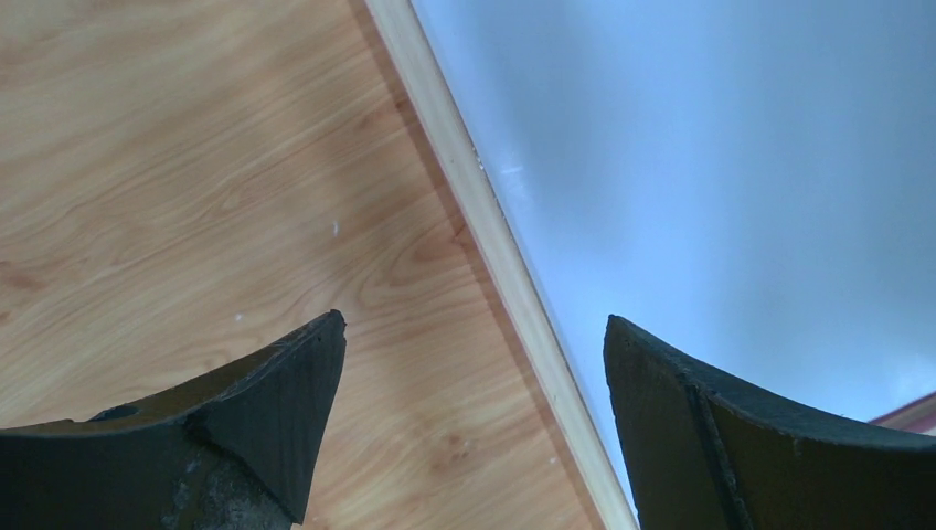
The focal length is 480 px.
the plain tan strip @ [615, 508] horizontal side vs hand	right
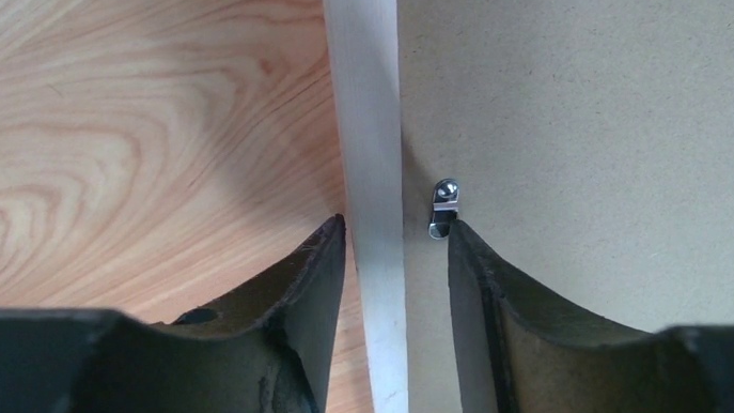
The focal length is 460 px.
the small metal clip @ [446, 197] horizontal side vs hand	right
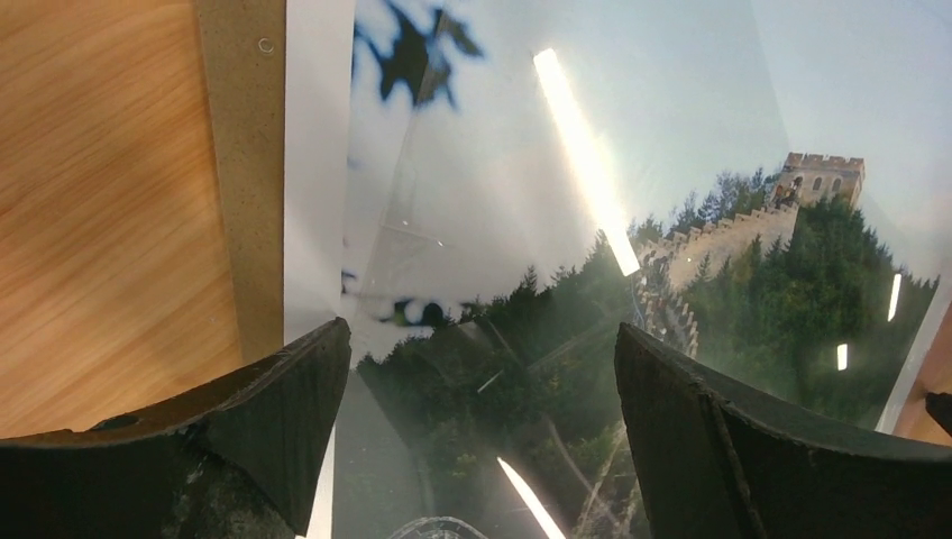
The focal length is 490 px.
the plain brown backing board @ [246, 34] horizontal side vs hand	left
